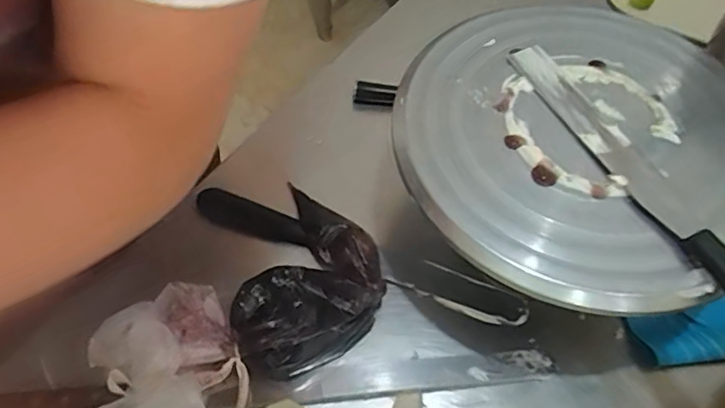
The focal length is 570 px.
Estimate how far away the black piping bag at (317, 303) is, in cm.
49.1
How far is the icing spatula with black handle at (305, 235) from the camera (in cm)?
53.0
